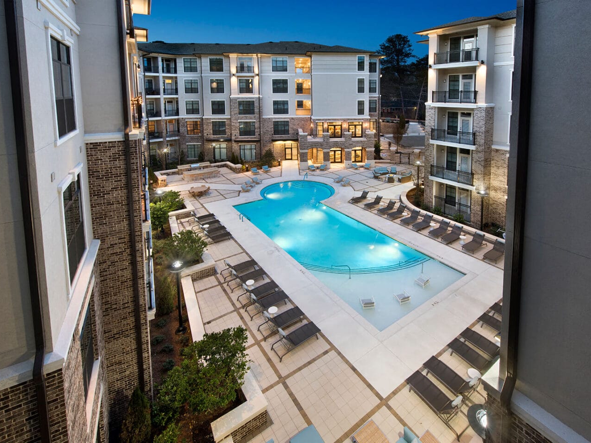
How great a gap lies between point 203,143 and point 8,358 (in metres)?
34.8

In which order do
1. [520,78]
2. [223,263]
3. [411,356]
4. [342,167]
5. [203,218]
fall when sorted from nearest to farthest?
1. [520,78]
2. [411,356]
3. [223,263]
4. [203,218]
5. [342,167]

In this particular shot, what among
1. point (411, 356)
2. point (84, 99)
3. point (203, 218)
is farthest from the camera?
point (203, 218)

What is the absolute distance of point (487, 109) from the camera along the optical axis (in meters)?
18.8

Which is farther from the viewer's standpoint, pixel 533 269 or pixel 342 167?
pixel 342 167

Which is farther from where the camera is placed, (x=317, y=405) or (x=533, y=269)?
(x=317, y=405)

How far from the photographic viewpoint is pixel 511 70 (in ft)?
58.3

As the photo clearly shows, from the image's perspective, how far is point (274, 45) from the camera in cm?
3884

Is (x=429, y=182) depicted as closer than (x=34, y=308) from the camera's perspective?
No

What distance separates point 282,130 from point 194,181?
11266mm

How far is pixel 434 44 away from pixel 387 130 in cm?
3450

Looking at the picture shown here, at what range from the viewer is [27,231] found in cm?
425

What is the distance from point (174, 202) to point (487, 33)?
63.2ft

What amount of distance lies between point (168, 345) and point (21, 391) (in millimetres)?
7019

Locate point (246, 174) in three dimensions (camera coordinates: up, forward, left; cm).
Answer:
(428, 3274, 443)

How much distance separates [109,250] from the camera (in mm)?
8400

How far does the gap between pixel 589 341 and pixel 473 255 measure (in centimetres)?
1340

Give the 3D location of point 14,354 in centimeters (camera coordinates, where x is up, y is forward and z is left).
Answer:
(-158, 438, 335)

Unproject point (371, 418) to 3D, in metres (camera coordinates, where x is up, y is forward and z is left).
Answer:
(-4.57, 8.34, -1.78)

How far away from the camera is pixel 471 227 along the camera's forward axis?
19.6 m

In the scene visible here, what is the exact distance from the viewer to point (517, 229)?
436 centimetres

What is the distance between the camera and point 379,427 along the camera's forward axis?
8.14 meters

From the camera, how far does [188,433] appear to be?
819 cm
